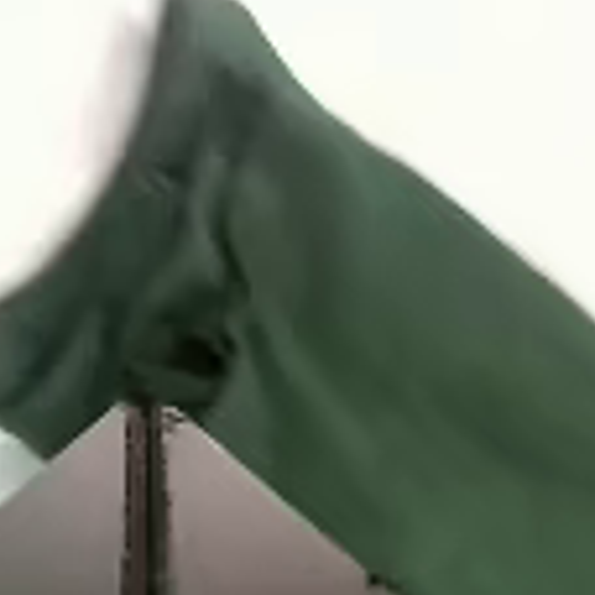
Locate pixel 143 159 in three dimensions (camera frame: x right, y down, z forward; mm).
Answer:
(-52, -47, 418)

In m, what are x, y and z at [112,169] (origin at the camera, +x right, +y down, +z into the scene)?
(-0.064, -0.044, 0.429)

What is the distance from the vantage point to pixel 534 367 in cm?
48.7

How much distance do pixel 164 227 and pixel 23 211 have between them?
4.8cm

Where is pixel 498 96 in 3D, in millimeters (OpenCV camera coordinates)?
(86, -86, 547)

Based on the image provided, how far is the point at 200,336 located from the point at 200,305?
10 millimetres

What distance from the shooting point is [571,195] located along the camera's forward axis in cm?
56.8

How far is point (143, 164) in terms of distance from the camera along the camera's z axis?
418 mm

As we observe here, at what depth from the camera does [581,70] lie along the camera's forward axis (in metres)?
0.578

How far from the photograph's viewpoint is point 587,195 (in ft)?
1.883

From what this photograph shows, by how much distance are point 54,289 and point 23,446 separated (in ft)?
0.172

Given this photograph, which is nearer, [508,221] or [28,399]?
[28,399]

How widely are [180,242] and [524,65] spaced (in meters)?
0.217

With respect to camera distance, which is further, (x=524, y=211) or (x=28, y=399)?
(x=524, y=211)

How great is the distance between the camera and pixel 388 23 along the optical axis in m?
0.515

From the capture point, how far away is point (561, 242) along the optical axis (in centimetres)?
56.2

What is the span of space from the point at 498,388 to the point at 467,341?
0.023 m

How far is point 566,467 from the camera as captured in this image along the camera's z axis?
497 mm

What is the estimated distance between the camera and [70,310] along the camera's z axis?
1.329ft

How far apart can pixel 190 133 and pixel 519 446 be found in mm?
175
